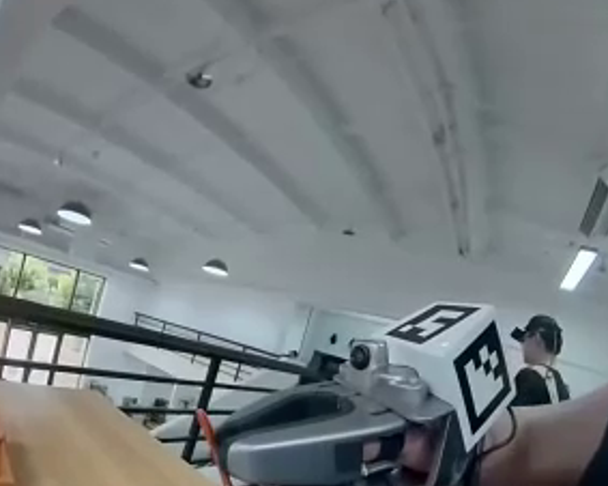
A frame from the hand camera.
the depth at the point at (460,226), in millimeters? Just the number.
4878
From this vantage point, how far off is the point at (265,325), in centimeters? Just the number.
651.4
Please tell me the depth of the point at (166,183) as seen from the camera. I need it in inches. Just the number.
210.3
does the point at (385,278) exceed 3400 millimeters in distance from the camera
Yes.
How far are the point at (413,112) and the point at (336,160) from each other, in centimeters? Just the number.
127.8
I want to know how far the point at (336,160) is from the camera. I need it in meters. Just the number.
4.598
